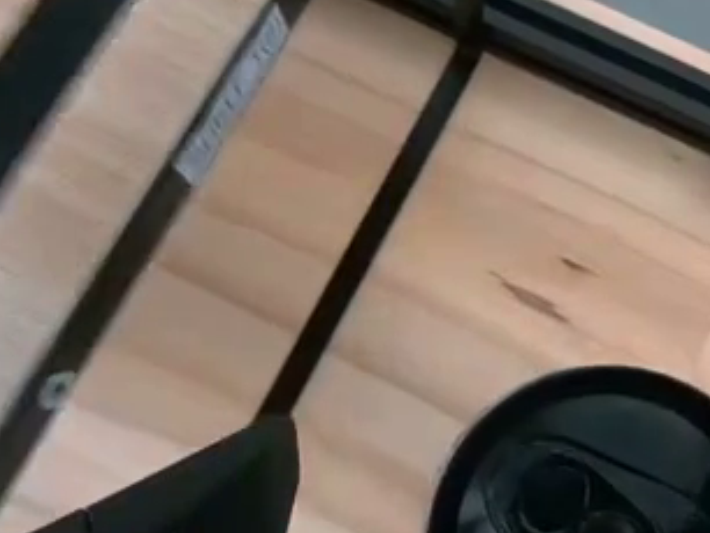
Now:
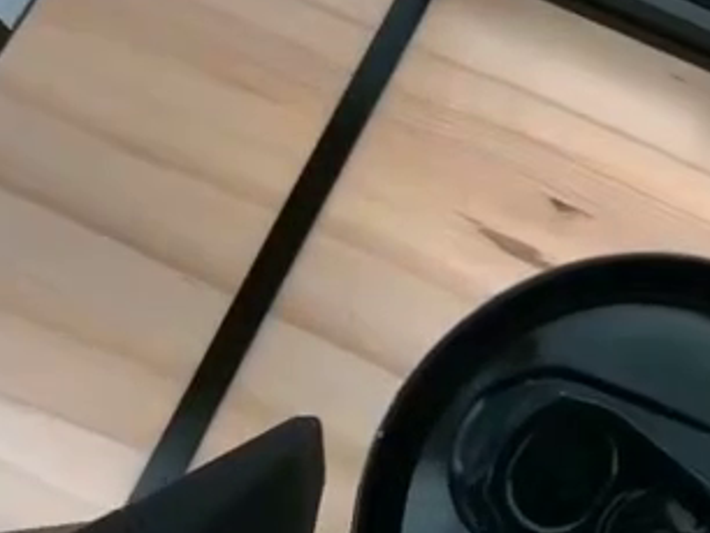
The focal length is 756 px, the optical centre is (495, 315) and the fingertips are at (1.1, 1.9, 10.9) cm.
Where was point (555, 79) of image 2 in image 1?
[571, 157]
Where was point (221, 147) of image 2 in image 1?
[292, 211]
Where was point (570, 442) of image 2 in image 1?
[560, 480]
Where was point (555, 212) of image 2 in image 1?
[567, 270]
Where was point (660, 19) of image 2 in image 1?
[660, 109]
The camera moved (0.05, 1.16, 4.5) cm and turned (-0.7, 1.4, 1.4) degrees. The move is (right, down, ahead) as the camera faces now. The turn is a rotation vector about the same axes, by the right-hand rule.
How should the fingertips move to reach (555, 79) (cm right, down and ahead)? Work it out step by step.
Match in image 1: (571, 157)
Lens distortion: small
With the camera's turn undone = (571, 157) rotated by (0.7, -1.4, -1.4) degrees = (549, 146)
Disparity in y = 146 - 79 = 67 px
Pixels from centre = 146 - 315 = -169 px
Depth = (focal length * move down - pixels from centre * move ahead) / disparity = (756 * 1.16 - (-169) * 4.5) / 67 = (876.96 - (-760.5)) / 67 = 1637.46 / 67 = 24.4 cm
Right of the camera = (x - centre x) * depth / focal length = (555 - 495) * 24.4 / 756 = 1.9 cm
Down from the camera = (y - centre y) * depth / focal length = (79 - 315) * 24.4 / 756 = -7.6 cm
Offset = (right, down, depth) - fingertips = (1.9, -7.6, 24.4) - (1.1, 1.9, 10.9) = (0.8, -9.5, 13.5) cm
Between the fingers? no
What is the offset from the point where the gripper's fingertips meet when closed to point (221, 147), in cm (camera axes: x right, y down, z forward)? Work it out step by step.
Match in image 1: (292, 211)
Lens distortion: small
With the camera's turn undone = (292, 211) rotated by (0.7, -1.4, -1.4) degrees = (269, 206)
Disparity in y = 206 - 147 = 59 px
Pixels from centre = 206 - 315 = -109 px
Depth = (focal length * move down - pixels from centre * move ahead) / disparity = (756 * 1.16 - (-109) * 4.5) / 59 = (876.96 - (-490.5)) / 59 = 1367.46 / 59 = 23.2 cm
Right of the camera = (x - centre x) * depth / focal length = (221 - 495) * 23.2 / 756 = -8.4 cm
Down from the camera = (y - centre y) * depth / focal length = (147 - 315) * 23.2 / 756 = -5.2 cm
Offset = (right, down, depth) - fingertips = (-8.4, -5.2, 23.2) - (1.1, 1.9, 10.9) = (-9.5, -7.1, 12.3) cm
Between the fingers? no
